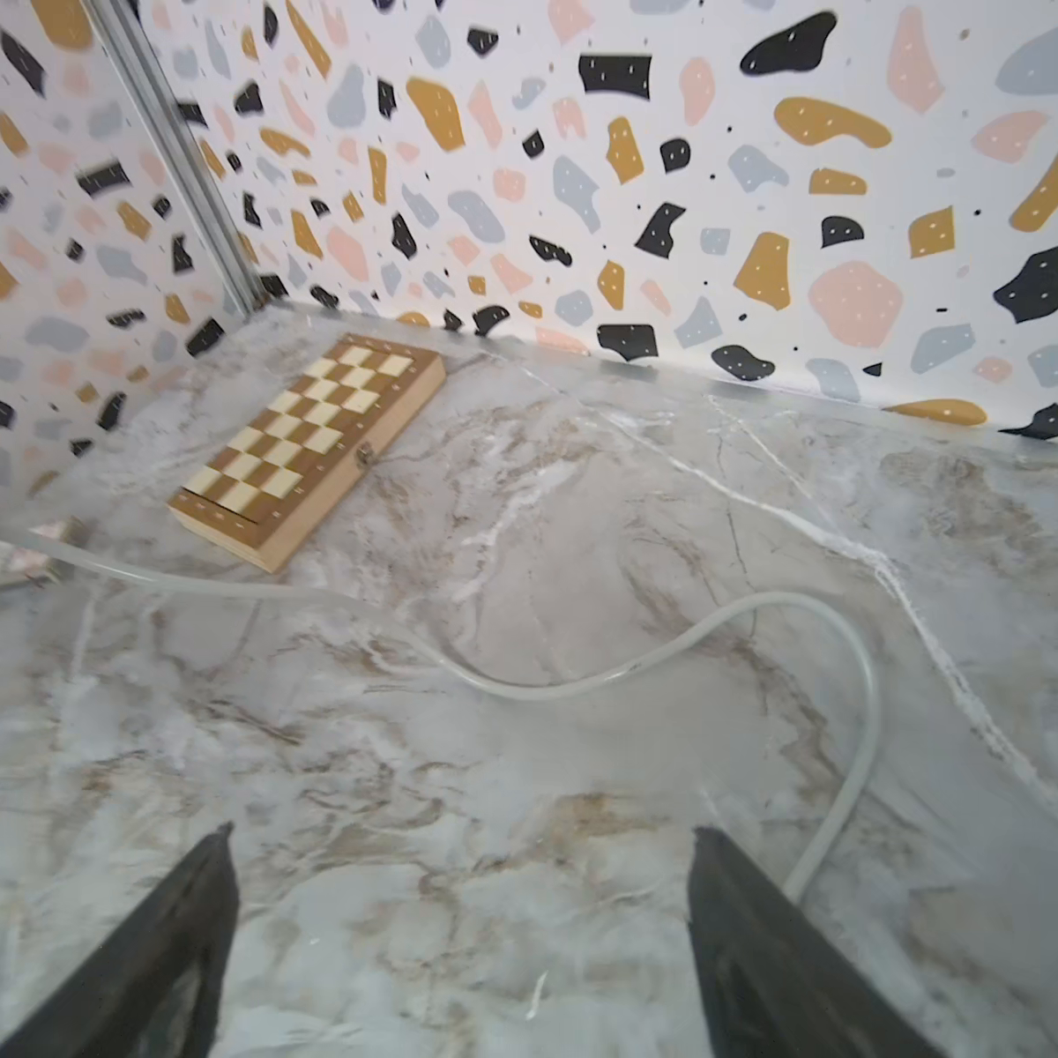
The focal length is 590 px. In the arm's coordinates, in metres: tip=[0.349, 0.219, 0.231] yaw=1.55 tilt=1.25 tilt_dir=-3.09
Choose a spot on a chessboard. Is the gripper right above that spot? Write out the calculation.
Chessboard: at (308, 448)
Spot straight below the gripper: (582, 1043)
Error right in the picture ≈ -0.176 m
Error up in the picture ≈ 0.358 m
Picture right, in the arm's axes = (cos(yaw), sin(yaw)) = (cos(1.55), sin(1.55)) = (0.021, 1.000)
Picture up, in the arm's axes = (-sin(yaw), cos(yaw)) = (-1.000, 0.021)
Move = error right × picture right + error up × picture up = -0.176 × (0.021, 1.000) + 0.358 × (-1.000, 0.021) = (-0.362, -0.168) m
Goal = tip + move = (0.349, 0.219) + (-0.362, -0.168) = (-0.013, 0.051) m
Length of the move = √((-0.362)² + (-0.168)²) = 0.399 m
Lined up (within 0.02 m)? 0.399 ≥ 0.02, so no
